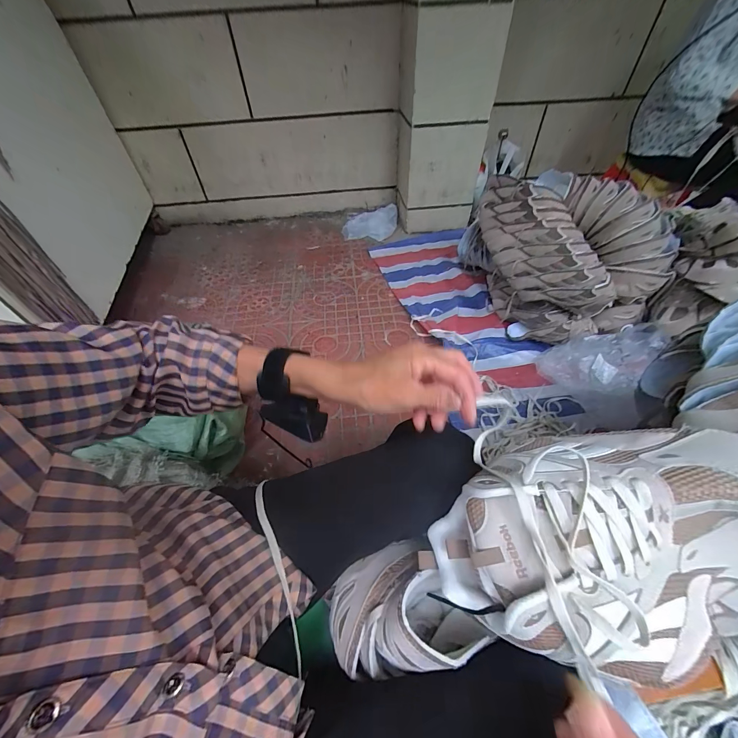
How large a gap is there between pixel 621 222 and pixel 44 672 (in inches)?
46.84

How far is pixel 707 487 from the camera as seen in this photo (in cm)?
21.6

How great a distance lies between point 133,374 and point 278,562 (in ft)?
0.758

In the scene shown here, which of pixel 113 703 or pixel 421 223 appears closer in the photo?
pixel 113 703

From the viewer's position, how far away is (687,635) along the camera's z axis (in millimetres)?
218

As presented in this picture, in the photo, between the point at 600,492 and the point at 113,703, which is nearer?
the point at 113,703

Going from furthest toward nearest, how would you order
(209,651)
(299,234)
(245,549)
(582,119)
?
(299,234) → (582,119) → (245,549) → (209,651)

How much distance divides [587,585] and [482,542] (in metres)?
0.071

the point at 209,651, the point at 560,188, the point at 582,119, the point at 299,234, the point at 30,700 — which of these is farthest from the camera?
the point at 299,234

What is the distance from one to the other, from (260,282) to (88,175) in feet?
2.465

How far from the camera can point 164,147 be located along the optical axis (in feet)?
4.213

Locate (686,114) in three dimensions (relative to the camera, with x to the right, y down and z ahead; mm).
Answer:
(875, -703, 893)

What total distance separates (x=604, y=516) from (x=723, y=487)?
72 mm

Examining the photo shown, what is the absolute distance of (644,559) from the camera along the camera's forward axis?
0.225 metres

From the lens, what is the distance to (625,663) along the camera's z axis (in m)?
0.227

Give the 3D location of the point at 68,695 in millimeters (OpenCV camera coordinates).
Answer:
(-159, 172, 171)

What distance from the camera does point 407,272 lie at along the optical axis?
1.314 meters

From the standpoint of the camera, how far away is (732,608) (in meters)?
0.311

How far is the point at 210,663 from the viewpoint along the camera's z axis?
0.221 m

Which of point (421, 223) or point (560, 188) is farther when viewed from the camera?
point (421, 223)

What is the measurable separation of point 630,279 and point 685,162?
0.503 meters

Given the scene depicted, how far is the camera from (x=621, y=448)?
0.262 metres

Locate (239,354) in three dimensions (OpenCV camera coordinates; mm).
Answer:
(-121, -14, 303)
